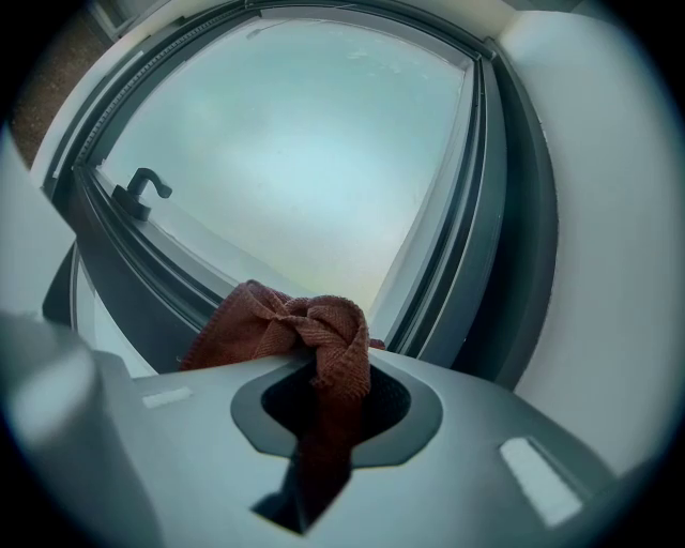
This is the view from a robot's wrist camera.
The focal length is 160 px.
How much depth separates the surface at (385, 326) from the surface at (412, 155)? Use a full sentence. The camera's distance to the surface at (412, 155) is greater than its distance to the surface at (385, 326) by 44 millimeters.
Where along the depth axis is the surface at (354, 238), counting from the camera? Use a full sentence. Relative to the camera, the surface at (354, 238) sits at a depth of 175 millimeters.
distance from camera to the surface at (304, 248)? Use a full sentence. Seen from the camera, the surface at (304, 248) lies at a depth of 170 millimeters.
the depth at the surface at (301, 153)? Use a full sentence. From the look of it, the surface at (301, 153) is 170 millimeters from the camera.
How far does the surface at (252, 297) lie from the point of view of this shot? Use a full sentence. From the viewpoint of this photo, the surface at (252, 297) is 98 millimeters away.
the depth at the surface at (288, 286)? Use a full sentence. The surface at (288, 286) appears at a camera distance of 167 millimeters.
Checking: how far is the surface at (354, 238) from the surface at (385, 326)? Use a full sentence. The estimated distance from the surface at (385, 326) to the surface at (354, 238) is 97 millimeters.
